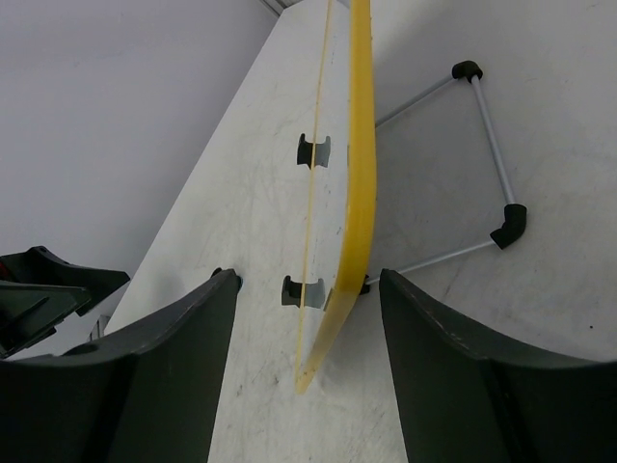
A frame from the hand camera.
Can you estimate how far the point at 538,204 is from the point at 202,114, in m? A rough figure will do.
0.66
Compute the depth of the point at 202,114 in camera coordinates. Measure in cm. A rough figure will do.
73
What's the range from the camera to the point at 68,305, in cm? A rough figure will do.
34
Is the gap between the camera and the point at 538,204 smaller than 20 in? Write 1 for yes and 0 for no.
1
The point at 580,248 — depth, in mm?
178
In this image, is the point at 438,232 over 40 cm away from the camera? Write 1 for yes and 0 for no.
0
